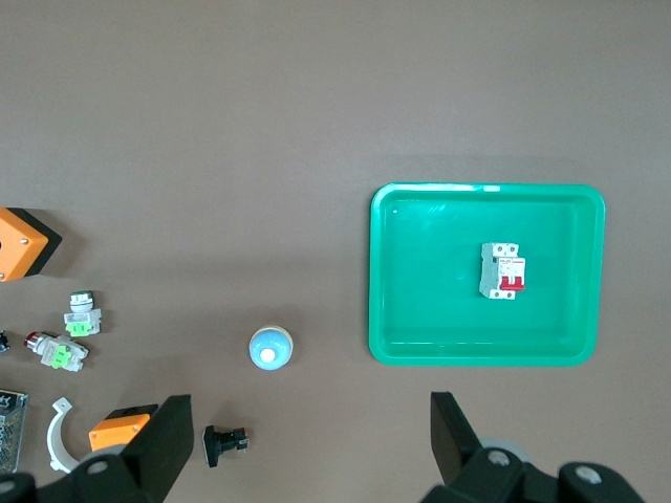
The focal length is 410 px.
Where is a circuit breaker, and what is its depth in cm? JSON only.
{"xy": [502, 270], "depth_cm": 54.0}
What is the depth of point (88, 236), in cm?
59.8
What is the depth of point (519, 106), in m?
0.58
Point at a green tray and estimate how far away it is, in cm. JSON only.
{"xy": [383, 272], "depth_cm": 58.6}
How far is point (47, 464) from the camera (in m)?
0.63
